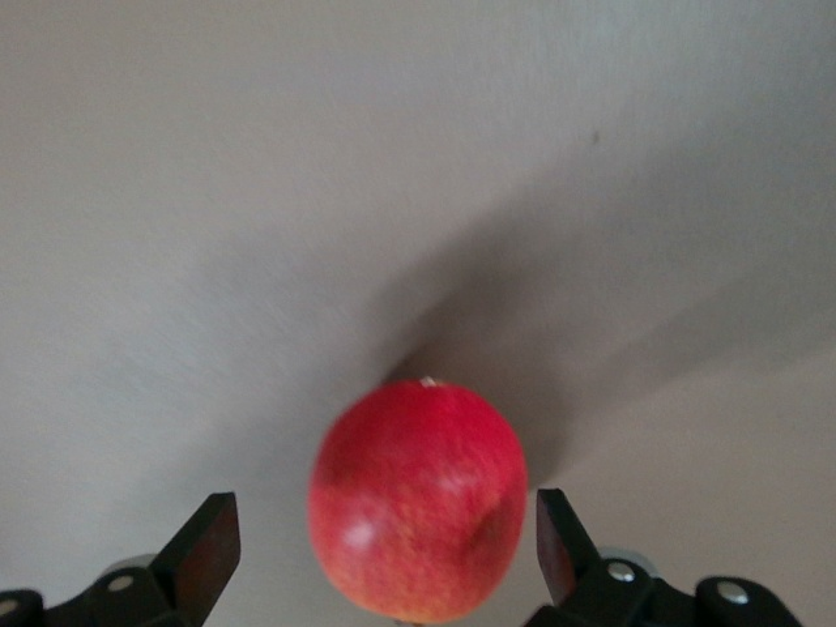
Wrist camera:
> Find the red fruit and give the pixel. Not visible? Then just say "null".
(x=418, y=517)
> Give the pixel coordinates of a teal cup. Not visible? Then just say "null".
null
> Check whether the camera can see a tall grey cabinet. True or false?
false
